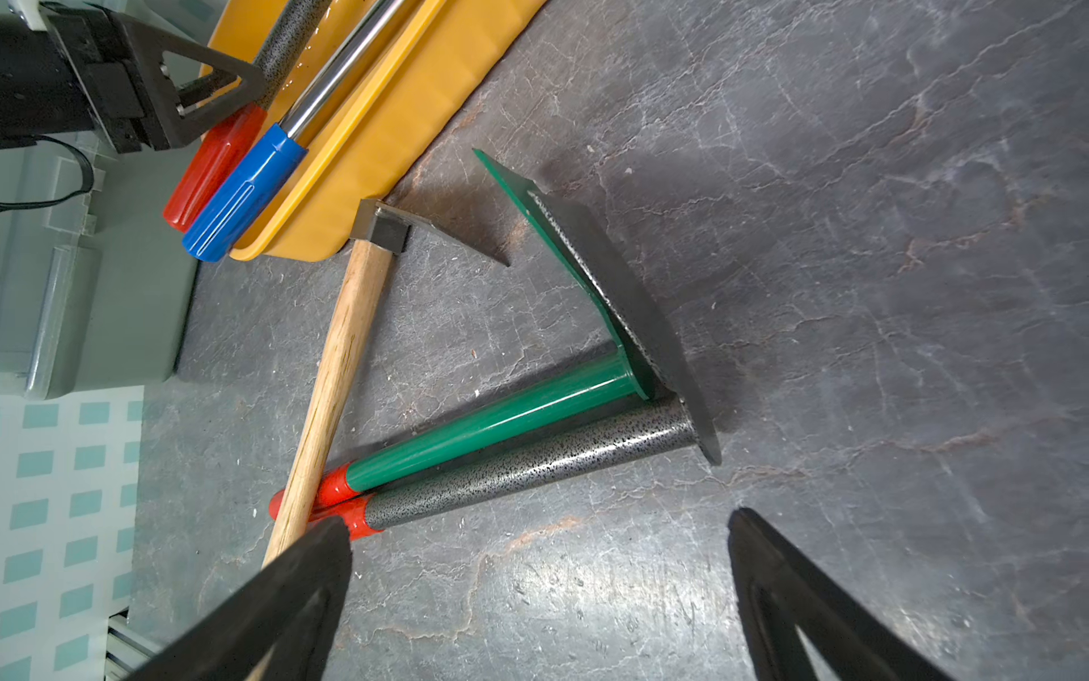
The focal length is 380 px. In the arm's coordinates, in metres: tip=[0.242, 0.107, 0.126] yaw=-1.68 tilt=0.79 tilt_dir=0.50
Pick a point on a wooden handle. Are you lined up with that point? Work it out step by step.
Wooden handle: pixel (368, 265)
Where the gripper would land if lowered vertically: (653, 469)
Offset right in the image ~ -0.193 m
Offset up in the image ~ 0.123 m
Image right, in the arm's axes = (cos(yaw), sin(yaw)) = (cos(-1.68), sin(-1.68)) = (-0.109, -0.994)
Image up, in the arm's axes = (-sin(yaw), cos(yaw)) = (0.994, -0.109)
Move = offset right * image right + offset up * image up = -0.193 * (-0.109, -0.994) + 0.123 * (0.994, -0.109) = (0.143, 0.178) m
Goal = tip + move = (0.242, 0.107) + (0.143, 0.178) = (0.385, 0.285) m
Length of the move = sqrt(0.143**2 + 0.178**2) = 0.228 m
Lined up (within 0.02 m)? 0.228 >= 0.02, so no
